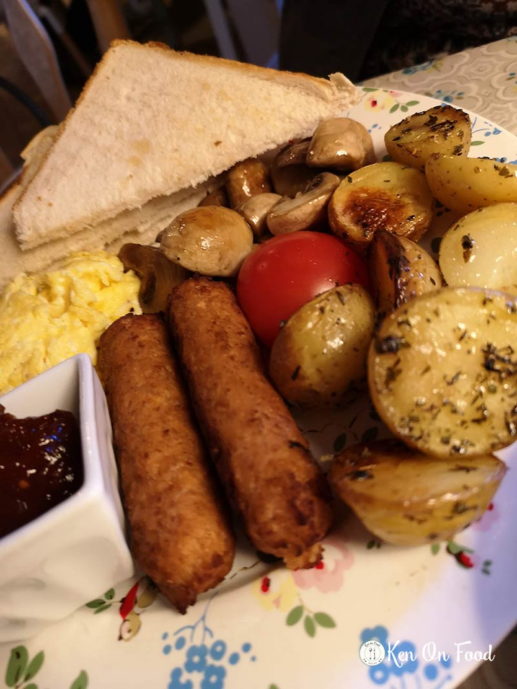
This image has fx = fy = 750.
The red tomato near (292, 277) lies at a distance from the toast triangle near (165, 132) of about 4.0in.
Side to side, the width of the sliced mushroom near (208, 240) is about 1.3in.
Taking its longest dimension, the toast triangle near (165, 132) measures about 5.7in.
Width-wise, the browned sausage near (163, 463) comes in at 1.0in.
